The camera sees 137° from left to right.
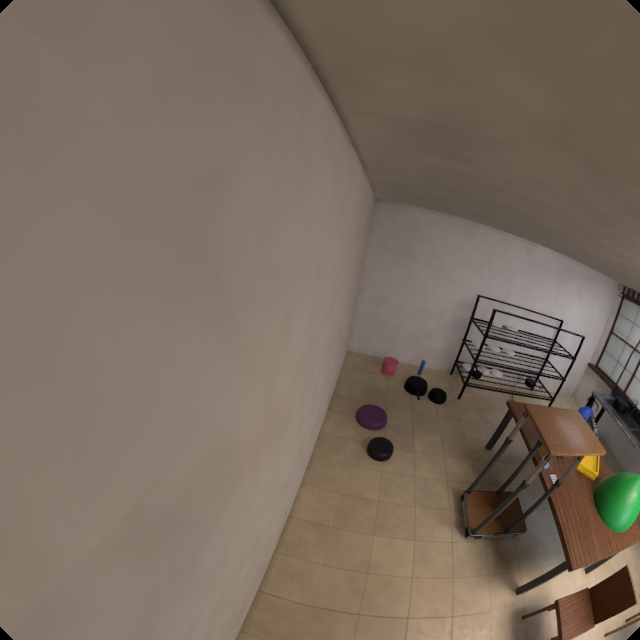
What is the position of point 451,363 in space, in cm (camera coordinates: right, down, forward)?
(250.3, 82.8, 462.6)

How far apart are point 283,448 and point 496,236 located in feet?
14.689

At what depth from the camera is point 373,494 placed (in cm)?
226.7

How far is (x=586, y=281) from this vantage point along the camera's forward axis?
3317 millimetres

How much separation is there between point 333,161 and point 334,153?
0.032 meters

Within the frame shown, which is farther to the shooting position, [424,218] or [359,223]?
[424,218]

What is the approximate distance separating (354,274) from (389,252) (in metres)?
1.676

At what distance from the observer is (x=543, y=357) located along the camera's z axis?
4070mm

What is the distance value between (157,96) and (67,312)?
0.216 meters

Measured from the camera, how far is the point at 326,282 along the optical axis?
1292 millimetres

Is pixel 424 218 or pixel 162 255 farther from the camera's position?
pixel 424 218

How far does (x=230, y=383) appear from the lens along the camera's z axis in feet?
1.620

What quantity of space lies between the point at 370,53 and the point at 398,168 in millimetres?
1284

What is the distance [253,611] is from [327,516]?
1.135m

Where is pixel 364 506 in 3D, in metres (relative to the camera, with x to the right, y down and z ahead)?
(0.431, 1.805, 2.128)

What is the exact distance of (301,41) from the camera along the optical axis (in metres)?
0.333

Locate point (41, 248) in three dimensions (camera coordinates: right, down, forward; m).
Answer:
(-0.202, -0.052, 0.113)

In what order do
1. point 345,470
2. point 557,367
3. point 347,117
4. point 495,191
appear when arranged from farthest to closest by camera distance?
point 557,367
point 345,470
point 495,191
point 347,117

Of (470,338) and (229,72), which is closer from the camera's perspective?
(229,72)

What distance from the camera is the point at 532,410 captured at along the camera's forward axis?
1.596 m

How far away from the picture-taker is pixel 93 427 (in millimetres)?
183

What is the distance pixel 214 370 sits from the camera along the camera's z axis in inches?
16.69

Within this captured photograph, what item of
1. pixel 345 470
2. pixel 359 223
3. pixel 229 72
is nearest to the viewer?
pixel 229 72
